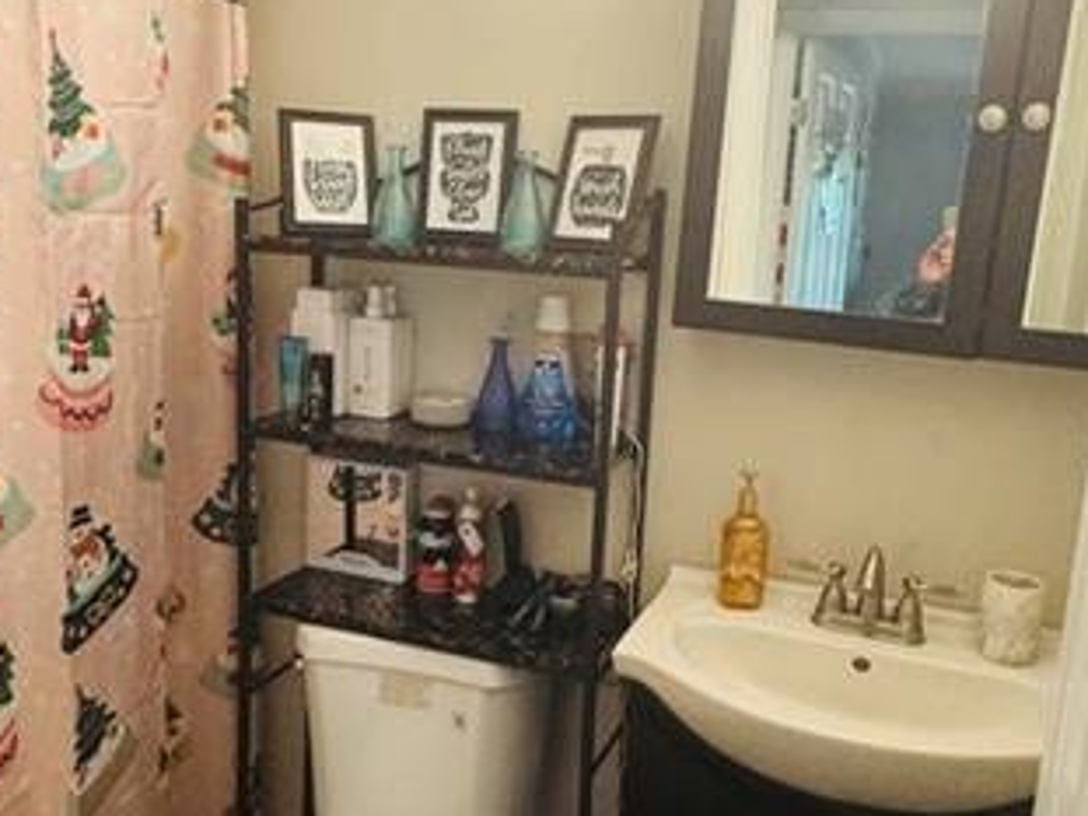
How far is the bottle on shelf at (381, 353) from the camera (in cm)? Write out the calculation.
Edges: (378, 284), (377, 422)
Actual size ≈ 22.9 cm
Apparent size = √((378 − 377)² + (422 − 284)²) = 138 px
Focal length ≈ 1080 px
Depth = focal length × actual size ÷ apparent size = 1080 × 22.9 ÷ 138 = 179.2 cm
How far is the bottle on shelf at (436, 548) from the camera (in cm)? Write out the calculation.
Edges: (437, 496), (429, 599)
Actual size ≈ 16.7 cm
Apparent size = √((437 − 429)² + (599 − 496)²) = 103 px
Depth = focal length × actual size ÷ apparent size = 1080 × 16.7 ÷ 103 = 175.1 cm
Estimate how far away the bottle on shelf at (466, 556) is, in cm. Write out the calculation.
Edges: (472, 489), (467, 608)
Actual size ≈ 19.2 cm
Apparent size = √((472 − 467)² + (608 − 489)²) = 119 px
Depth = focal length × actual size ÷ apparent size = 1080 × 19.2 ÷ 119 = 174.3 cm
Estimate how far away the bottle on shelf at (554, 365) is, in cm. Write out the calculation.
Edges: (543, 297), (560, 458)
Actual size ≈ 24.6 cm
Apparent size = √((560 − 543)² + (458 − 297)²) = 162 px
Depth = focal length × actual size ÷ apparent size = 1080 × 24.6 ÷ 162 = 164.0 cm
